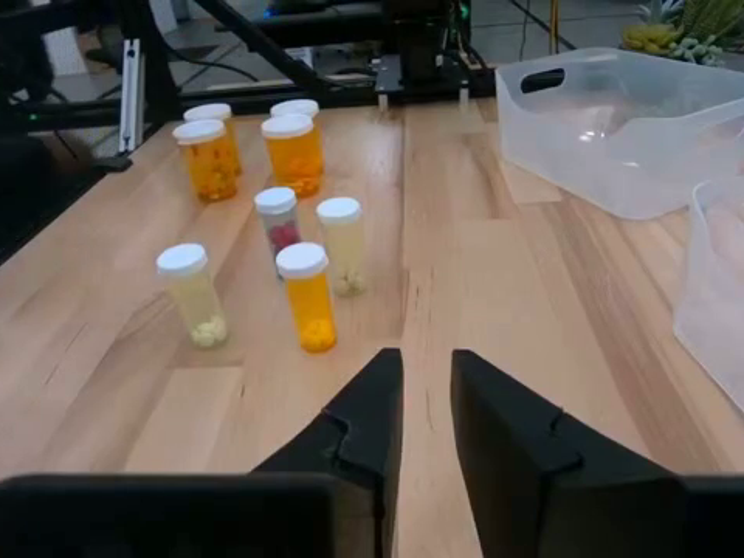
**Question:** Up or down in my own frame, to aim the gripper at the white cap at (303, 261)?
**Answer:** Down

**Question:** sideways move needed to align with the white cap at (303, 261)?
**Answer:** 5.3 cm to the left

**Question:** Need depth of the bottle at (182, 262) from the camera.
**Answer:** ~27.5 cm

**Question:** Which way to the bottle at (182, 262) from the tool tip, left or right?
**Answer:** Left

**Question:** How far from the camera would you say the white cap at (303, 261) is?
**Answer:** ~26.4 cm

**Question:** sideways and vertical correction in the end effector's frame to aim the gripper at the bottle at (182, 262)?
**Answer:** 12.1 cm to the left / 3.1 cm down

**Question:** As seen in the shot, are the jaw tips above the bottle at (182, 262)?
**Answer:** No

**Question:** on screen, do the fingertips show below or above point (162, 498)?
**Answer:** Above

